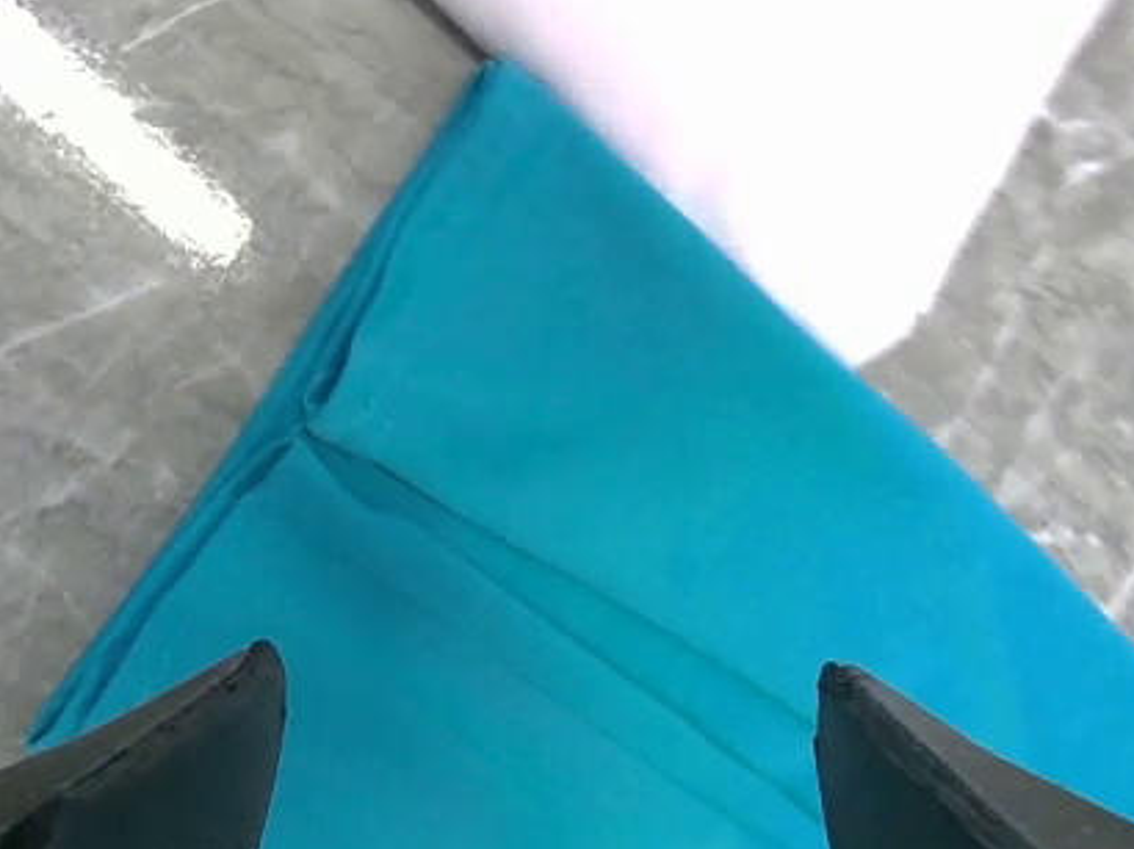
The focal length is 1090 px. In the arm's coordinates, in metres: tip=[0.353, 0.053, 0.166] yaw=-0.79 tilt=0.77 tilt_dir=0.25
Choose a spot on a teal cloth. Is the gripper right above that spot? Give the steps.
Teal cloth: at (554, 512)
Spot straight below the gripper: (319, 501)
Offset right in the picture ~ 0.067 m
Offset up in the picture ~ -0.009 m
Picture right, in the arm's axes = (cos(yaw), sin(yaw)) = (cos(-0.79), sin(-0.79)) = (0.704, -0.710)
Picture up, in the arm's axes = (-sin(yaw), cos(yaw)) = (0.710, 0.704)
Move = offset right * picture right + offset up * picture up = 0.067 * (0.704, -0.710) + (-0.009) * (0.710, 0.704) = (0.041, -0.054) m
Target = tip + move = (0.353, 0.053) + (0.041, -0.054) = (0.394, -0.001) m
Length of the move = sqrt(0.041**2 + (-0.054)**2) = 0.068 m
Lined up (within 0.02 m)? 0.068 >= 0.02, so no
